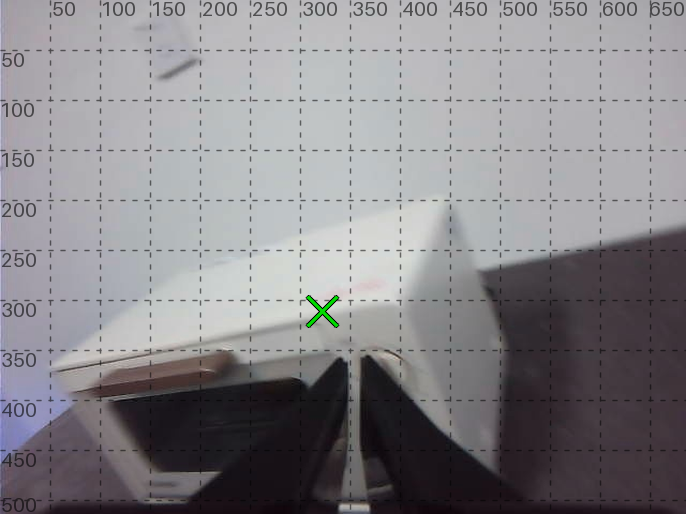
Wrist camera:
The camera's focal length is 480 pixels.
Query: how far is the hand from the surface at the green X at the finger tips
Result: About 0.195 m.
